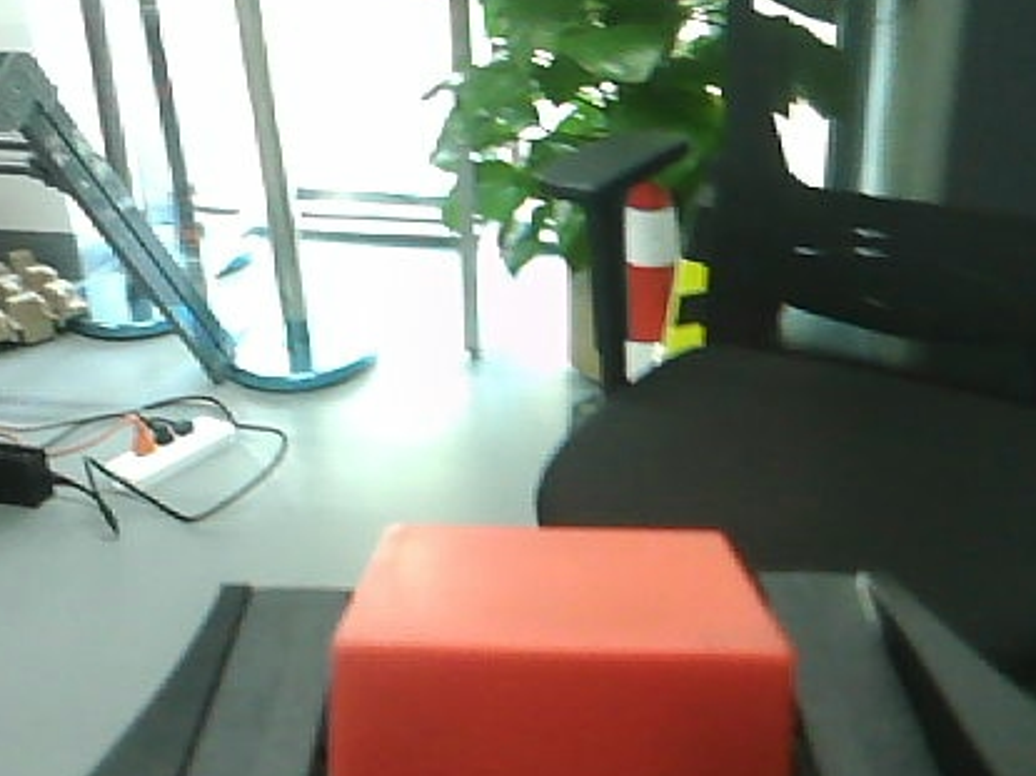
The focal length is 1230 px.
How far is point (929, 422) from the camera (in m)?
1.203
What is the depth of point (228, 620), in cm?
9.5
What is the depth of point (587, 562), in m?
0.091
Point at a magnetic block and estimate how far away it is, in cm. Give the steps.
Pixel: (565, 702)
Endpoints: (330, 746), (792, 746)
Size in the image = 792 - 330 = 462 px
Physical size ≈ 3.1 cm
Distance from the camera = focal length × physical size / size in the image = 1230 × 3.1 / 462 = 8.3 cm
